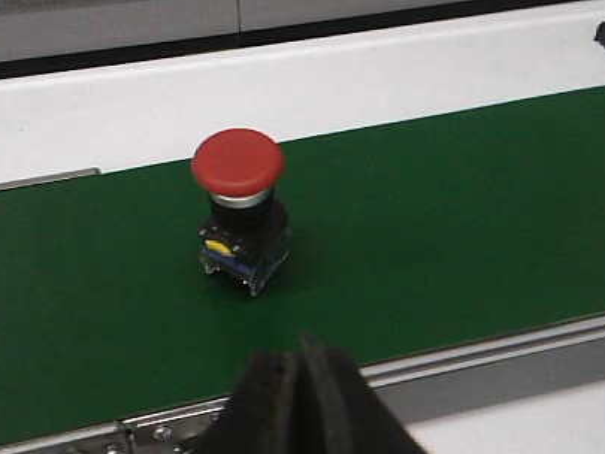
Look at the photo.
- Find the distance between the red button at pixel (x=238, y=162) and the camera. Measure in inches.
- That's 11.9 in.
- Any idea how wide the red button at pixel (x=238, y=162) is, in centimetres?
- Approximately 3.8 cm.
